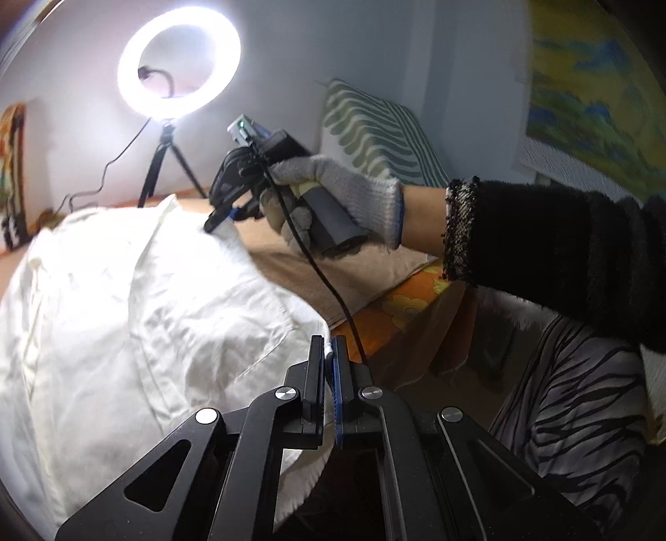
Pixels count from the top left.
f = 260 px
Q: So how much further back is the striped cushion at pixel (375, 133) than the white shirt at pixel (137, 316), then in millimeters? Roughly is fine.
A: 551 millimetres
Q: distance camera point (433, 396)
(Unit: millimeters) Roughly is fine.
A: 515 millimetres
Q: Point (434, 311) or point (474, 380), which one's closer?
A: point (434, 311)
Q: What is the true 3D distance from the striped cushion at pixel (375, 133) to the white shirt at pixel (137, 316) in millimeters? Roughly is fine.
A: 787 millimetres
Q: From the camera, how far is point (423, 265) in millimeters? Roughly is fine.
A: 352 millimetres
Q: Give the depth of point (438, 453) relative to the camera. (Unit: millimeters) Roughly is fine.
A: 58 millimetres
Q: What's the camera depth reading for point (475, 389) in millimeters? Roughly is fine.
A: 547 millimetres
